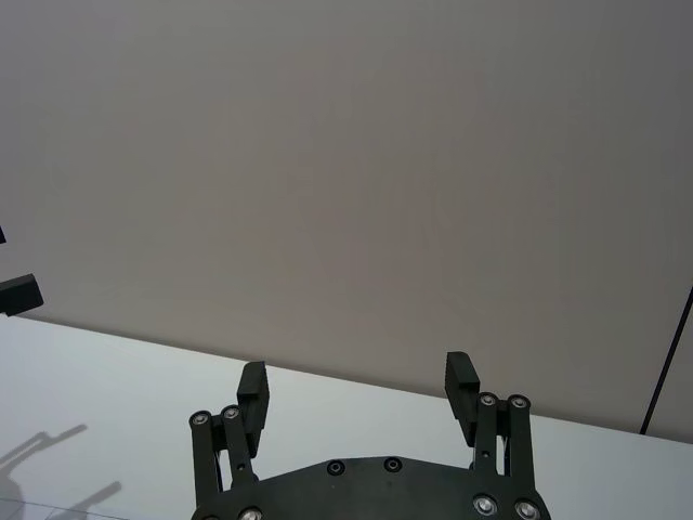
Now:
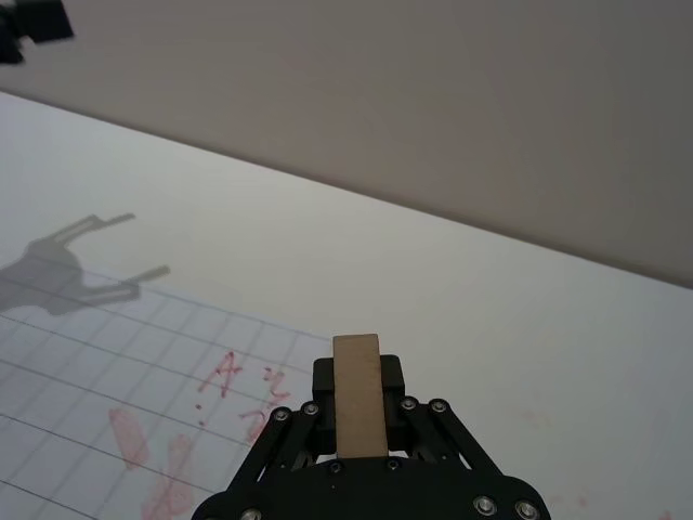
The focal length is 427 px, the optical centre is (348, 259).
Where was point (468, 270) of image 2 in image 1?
[417, 442]
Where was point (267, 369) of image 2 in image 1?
out of view
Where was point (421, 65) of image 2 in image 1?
[350, 261]
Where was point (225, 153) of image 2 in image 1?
[180, 345]
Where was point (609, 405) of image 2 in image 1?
out of view
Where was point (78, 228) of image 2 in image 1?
[24, 450]
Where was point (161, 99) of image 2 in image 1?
[119, 301]
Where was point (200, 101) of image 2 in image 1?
[156, 301]
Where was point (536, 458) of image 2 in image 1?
out of view
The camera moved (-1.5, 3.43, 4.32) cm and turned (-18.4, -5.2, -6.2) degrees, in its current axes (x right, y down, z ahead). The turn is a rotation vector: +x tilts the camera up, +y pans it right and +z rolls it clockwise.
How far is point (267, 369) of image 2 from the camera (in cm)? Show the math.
In image 1: out of view, so can't triangulate
Depth: about 27.2 cm
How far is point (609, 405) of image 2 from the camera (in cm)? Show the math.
In image 1: out of view, so can't triangulate
Depth: about 27.8 cm
